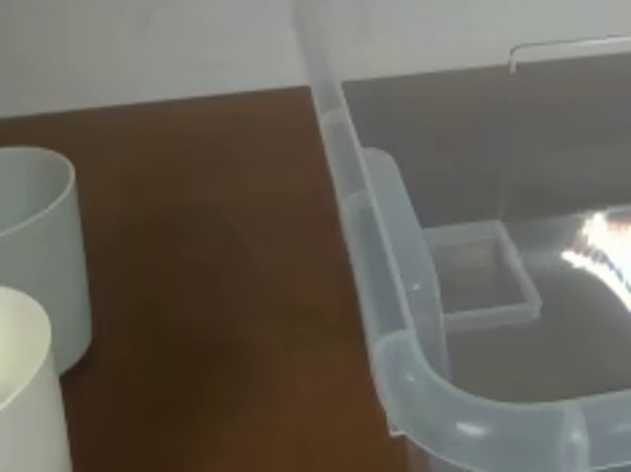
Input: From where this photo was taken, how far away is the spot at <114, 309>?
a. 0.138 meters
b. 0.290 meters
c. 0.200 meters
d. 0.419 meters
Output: d
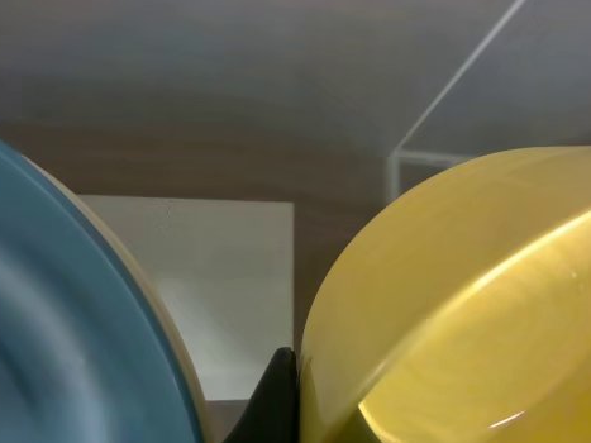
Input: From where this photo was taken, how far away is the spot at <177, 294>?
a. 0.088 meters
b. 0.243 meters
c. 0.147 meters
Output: c
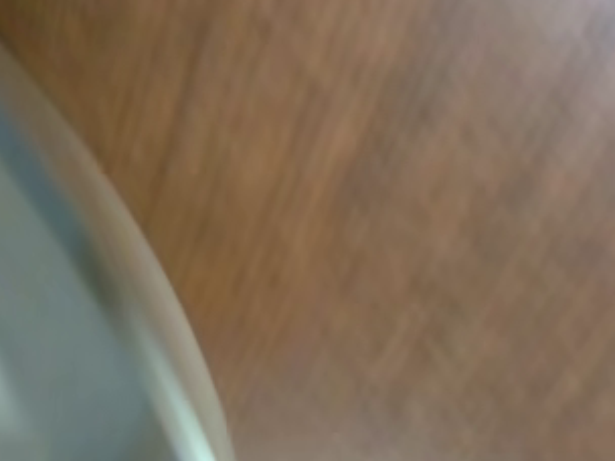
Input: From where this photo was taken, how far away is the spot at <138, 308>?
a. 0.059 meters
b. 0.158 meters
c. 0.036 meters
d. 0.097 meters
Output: d
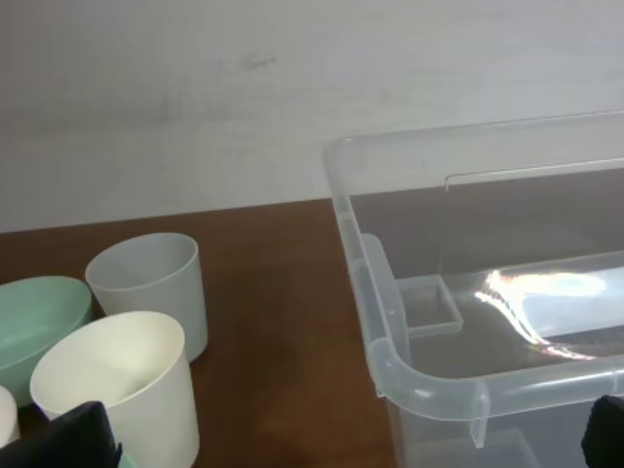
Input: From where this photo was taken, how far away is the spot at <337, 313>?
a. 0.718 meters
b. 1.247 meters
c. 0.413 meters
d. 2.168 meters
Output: c
